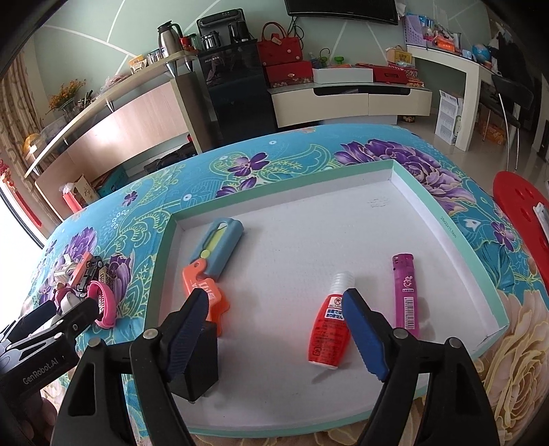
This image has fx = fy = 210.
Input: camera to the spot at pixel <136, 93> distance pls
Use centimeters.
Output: approx. 103.9cm
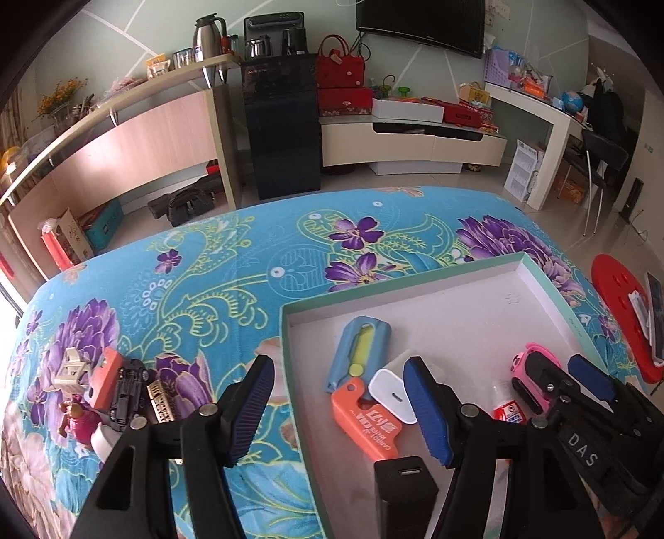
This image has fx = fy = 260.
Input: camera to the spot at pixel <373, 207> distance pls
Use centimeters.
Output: approx. 33.9cm
